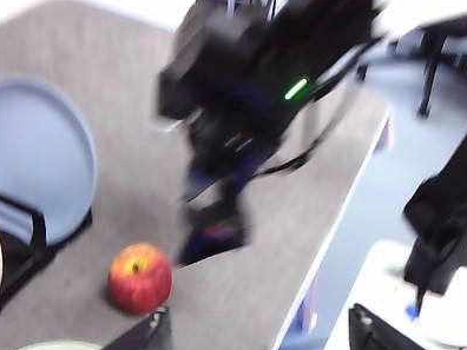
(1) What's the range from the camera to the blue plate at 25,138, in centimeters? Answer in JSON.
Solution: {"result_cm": 66.2}
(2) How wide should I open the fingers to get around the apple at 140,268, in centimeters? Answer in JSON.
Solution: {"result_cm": 6.9}
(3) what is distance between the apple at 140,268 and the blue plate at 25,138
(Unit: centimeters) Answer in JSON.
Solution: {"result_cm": 22.7}
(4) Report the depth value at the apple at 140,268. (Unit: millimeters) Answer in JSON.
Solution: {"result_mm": 600}
